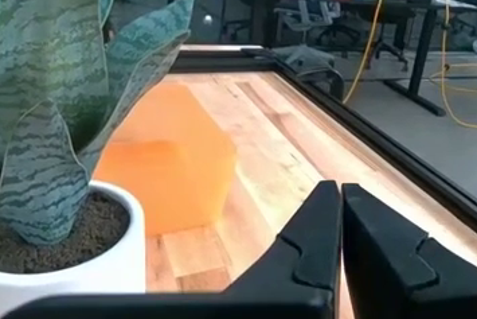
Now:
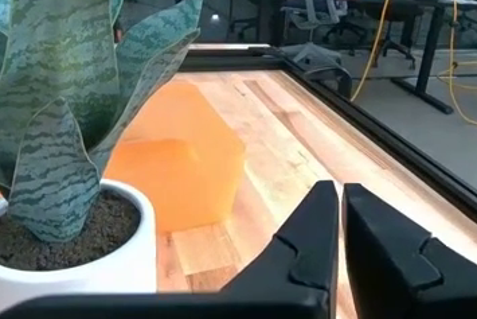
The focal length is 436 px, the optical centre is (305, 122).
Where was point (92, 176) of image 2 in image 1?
[80, 178]
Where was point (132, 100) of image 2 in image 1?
[122, 101]
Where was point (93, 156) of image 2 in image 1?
[82, 158]
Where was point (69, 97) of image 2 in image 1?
[57, 98]
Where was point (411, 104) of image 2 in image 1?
[403, 106]
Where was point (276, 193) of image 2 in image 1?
[267, 195]
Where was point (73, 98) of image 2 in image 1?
[61, 100]
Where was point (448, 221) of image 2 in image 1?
[439, 223]
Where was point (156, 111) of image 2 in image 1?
[147, 112]
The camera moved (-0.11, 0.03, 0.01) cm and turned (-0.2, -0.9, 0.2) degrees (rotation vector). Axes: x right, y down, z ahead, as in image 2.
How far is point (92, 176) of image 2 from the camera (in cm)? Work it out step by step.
Same point in image 1: (80, 178)
Lens distortion: small
Corrected for the turn = (80, 178) rotated by (0.2, 0.9, -0.2) degrees = (89, 177)
Shift in x = 89 - 92 = -3 px, too small to triangulate
Depth: about 21.6 cm
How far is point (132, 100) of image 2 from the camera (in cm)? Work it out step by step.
Same point in image 1: (122, 101)
Lens distortion: small
Corrected for the turn = (122, 101) rotated by (0.2, 0.9, -0.2) degrees = (130, 100)
Shift in x = 130 - 132 = -2 px, too small to triangulate
Depth: about 20.1 cm
